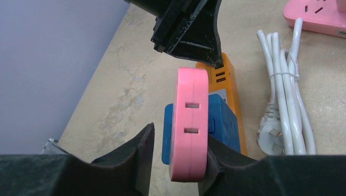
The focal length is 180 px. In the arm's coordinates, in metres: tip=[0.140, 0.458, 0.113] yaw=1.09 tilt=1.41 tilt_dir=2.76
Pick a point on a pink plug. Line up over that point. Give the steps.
Pink plug: pixel (191, 122)
Spot straight below the gripper: (219, 158)
Offset right in the picture ~ 0.037 m (measured in the arm's xy plane; from this camera angle, the point appears left of the landing spot)
Offset up in the picture ~ -0.018 m (measured in the arm's xy plane; from this camera angle, the point appears above the landing spot)
Picture right, in the arm's axes = (cos(yaw), sin(yaw)) = (cos(1.09), sin(1.09)) = (0.462, 0.887)
Picture up, in the arm's axes = (-sin(yaw), cos(yaw)) = (-0.887, 0.462)
Move = offset right * picture right + offset up * picture up = 0.037 * (0.462, 0.887) + (-0.018) * (-0.887, 0.462) = (0.033, 0.025) m
Target = tip + move = (0.140, 0.458) + (0.033, 0.025) = (0.173, 0.483) m
Distance to move = sqrt(0.033**2 + 0.025**2) = 0.041 m
Lined up already (within 0.02 m)? 0.041 >= 0.02, so no
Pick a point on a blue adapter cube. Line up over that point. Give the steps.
Blue adapter cube: pixel (222, 122)
Spot straight below the gripper: (219, 158)
Offset right in the picture ~ 0.037 m
Offset up in the picture ~ 0.005 m
Picture right, in the arm's axes = (cos(yaw), sin(yaw)) = (cos(1.09), sin(1.09)) = (0.462, 0.887)
Picture up, in the arm's axes = (-sin(yaw), cos(yaw)) = (-0.887, 0.462)
Move = offset right * picture right + offset up * picture up = 0.037 * (0.462, 0.887) + 0.005 * (-0.887, 0.462) = (0.013, 0.035) m
Target = tip + move = (0.140, 0.458) + (0.013, 0.035) = (0.153, 0.493) m
Distance to move = sqrt(0.013**2 + 0.035**2) = 0.037 m
Lined up already (within 0.02 m)? 0.037 >= 0.02, so no
